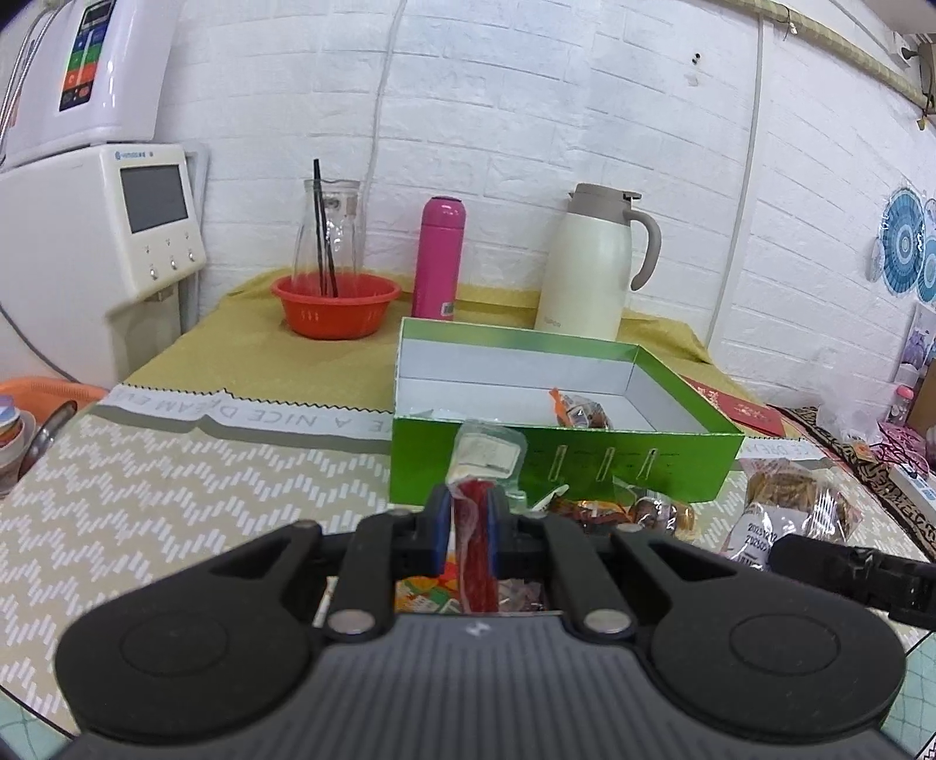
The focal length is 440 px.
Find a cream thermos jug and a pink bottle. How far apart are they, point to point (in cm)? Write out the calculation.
Cream thermos jug: at (591, 262), depth ≈ 58.1 cm
Pink bottle: at (439, 256), depth ≈ 58.4 cm
Difference across the image ≈ 21.2 cm
Depth difference = 58.4 - 58.1 = 0.3 cm
Total distance = sqrt(difference across the image^2 + depth difference^2) = sqrt(21.2^2 + 0.3^2) = 21.2 cm
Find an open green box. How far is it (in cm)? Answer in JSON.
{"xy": [562, 468], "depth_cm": 28.8}
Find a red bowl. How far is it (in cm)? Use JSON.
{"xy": [337, 303], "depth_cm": 49.2}
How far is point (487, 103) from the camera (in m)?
0.567
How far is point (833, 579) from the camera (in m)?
0.097
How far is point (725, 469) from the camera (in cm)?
31.9
